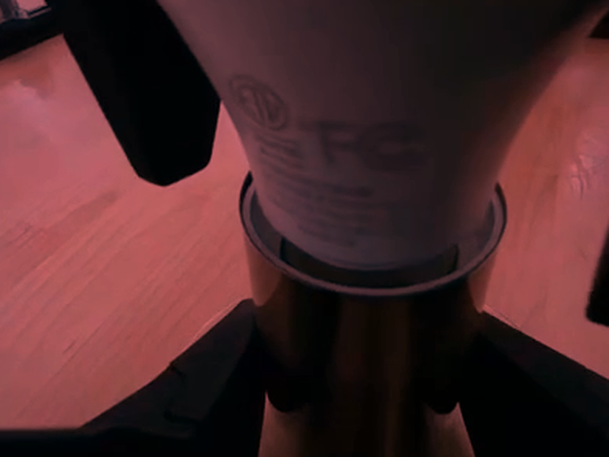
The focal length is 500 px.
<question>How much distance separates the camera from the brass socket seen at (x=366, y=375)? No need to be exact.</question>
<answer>77 mm</answer>
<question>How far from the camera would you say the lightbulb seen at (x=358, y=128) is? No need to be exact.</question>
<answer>53 mm</answer>
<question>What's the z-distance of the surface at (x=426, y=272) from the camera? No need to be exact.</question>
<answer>68 mm</answer>
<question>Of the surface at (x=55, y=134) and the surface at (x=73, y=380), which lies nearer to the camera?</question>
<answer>The surface at (x=73, y=380)</answer>
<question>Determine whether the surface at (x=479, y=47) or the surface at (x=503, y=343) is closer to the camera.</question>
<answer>The surface at (x=479, y=47)</answer>
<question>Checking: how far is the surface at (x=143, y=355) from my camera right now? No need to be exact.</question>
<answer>146 mm</answer>
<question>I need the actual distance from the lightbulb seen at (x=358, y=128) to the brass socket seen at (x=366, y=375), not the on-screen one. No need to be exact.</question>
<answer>41 mm</answer>
